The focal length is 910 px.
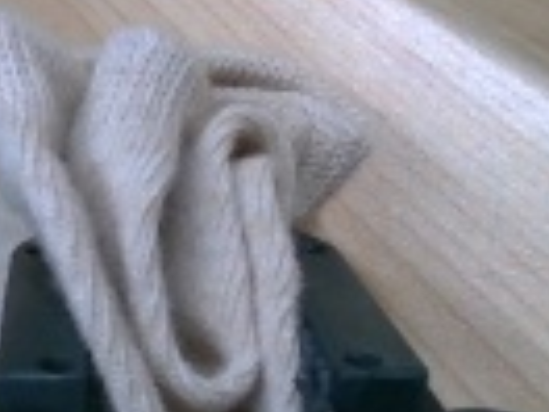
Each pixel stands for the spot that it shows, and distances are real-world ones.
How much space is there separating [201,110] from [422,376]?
0.04 meters

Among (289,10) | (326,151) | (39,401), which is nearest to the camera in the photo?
(39,401)

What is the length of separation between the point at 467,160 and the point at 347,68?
0.076ft

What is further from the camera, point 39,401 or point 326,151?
point 326,151

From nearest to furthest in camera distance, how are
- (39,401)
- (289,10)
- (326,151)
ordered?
(39,401), (326,151), (289,10)

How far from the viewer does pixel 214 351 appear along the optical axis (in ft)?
0.27

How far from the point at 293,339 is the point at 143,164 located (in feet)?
0.07

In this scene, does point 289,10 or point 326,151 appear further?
point 289,10

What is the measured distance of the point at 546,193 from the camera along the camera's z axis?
0.12m

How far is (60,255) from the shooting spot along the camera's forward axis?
7.7cm

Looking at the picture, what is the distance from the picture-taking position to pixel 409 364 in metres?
0.07

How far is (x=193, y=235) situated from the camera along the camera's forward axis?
8.6 cm

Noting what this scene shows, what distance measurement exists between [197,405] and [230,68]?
3.7cm

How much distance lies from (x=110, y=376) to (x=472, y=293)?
0.06m

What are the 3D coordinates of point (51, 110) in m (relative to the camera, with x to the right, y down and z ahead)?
(-0.021, -0.009, 0.083)

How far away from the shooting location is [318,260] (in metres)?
0.09

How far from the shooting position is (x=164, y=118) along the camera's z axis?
0.09 m

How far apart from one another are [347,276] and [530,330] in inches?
1.47

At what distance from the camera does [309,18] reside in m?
0.14

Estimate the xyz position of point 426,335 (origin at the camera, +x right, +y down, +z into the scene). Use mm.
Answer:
(18, 16, 118)

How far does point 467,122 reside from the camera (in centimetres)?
12.8

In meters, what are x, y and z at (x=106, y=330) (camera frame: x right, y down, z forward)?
(-0.014, 0.010, 0.074)
